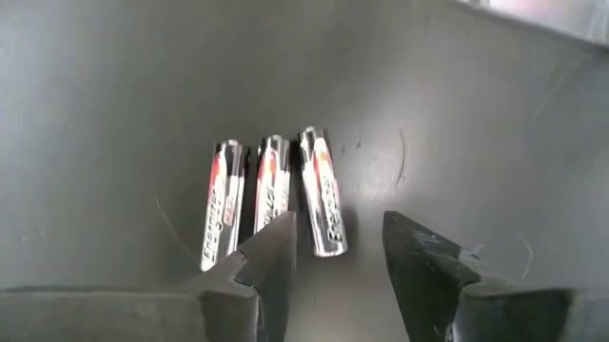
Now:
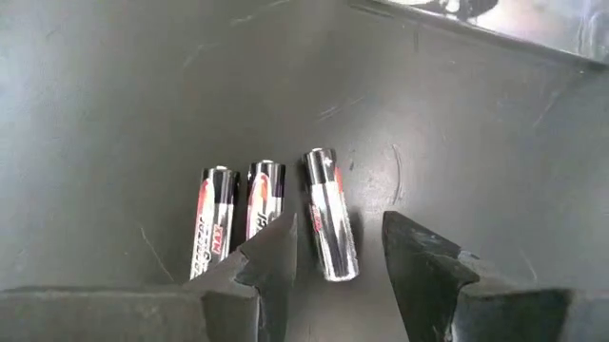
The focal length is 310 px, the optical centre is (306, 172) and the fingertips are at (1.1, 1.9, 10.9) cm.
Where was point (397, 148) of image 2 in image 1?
[402, 128]
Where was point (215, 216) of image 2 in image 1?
[227, 188]
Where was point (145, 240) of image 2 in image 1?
[159, 212]
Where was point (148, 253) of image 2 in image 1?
[164, 223]
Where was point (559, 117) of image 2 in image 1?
[564, 102]
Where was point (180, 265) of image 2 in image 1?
[194, 234]
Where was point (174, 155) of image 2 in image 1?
[188, 126]
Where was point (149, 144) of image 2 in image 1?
[164, 115]
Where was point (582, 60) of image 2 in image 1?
[592, 44]
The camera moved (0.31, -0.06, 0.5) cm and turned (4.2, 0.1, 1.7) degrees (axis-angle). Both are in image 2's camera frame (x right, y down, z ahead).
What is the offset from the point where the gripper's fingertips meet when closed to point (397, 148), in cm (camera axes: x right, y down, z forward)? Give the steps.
Same point in image 1: (402, 128)
Lens distortion: small
Without the rotation = (402, 128) rotated by (-4.2, -0.1, -1.7) degrees = (400, 148)
Parallax in x = 400 - 397 = 3 px, too small to triangulate
Depth by eye: about 14.4 cm
Right of the camera = (x - centre x) * depth / focal length = (397 - 306) * 14.4 / 310 = 4.2 cm
Down from the camera = (y - centre y) * depth / focal length = (148 - 172) * 14.4 / 310 = -1.1 cm
From the fingertips = (right, down, depth) - fingertips = (4.2, -1.1, 14.4) - (1.1, 1.9, 10.9) = (3.1, -3.0, 3.5) cm
Is that point where the fingertips would close? no
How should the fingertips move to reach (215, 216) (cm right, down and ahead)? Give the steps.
Same point in image 1: (227, 188)
Lens distortion: small
Without the rotation = (227, 188) rotated by (-4.2, -0.1, -1.7) degrees = (227, 213)
Parallax in x = 227 - 215 = 12 px
Pixels from centre = 227 - 306 = -79 px
Depth = (focal length * move right - pixels from centre * move ahead) / parallax = (310 * 0.31 - (-79) * 0.5) / 12 = (96.1 - (-39.5)) / 12 = 135.6 / 12 = 11.3 cm
Right of the camera = (x - centre x) * depth / focal length = (215 - 306) * 11.3 / 310 = -3.3 cm
Down from the camera = (y - centre y) * depth / focal length = (216 - 172) * 11.3 / 310 = 1.6 cm
From the fingertips = (right, down, depth) - fingertips = (-3.3, 1.6, 11.3) - (1.1, 1.9, 10.9) = (-4.4, -0.3, 0.4) cm
Is that point where the fingertips would close? maybe
